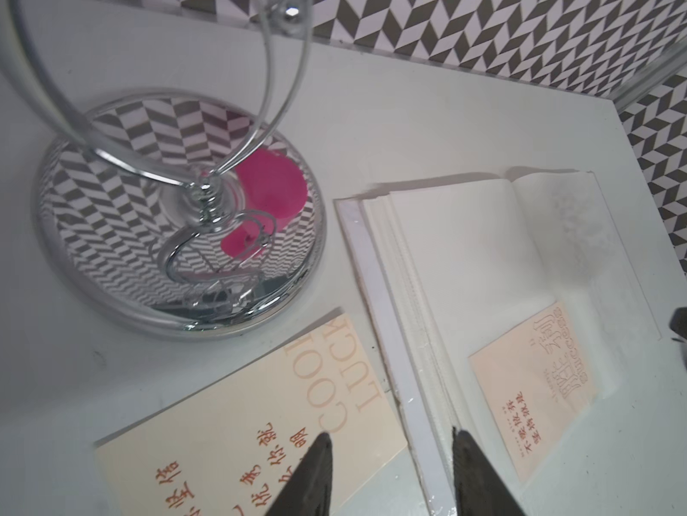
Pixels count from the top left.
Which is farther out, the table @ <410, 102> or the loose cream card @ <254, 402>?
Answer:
table
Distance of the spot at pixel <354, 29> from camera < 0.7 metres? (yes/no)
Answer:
Yes.
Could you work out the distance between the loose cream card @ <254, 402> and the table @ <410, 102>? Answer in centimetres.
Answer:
33
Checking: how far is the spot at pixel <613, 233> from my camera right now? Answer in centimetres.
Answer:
42
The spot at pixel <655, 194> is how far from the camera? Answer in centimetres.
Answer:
53
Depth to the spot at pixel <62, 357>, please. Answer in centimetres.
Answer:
17
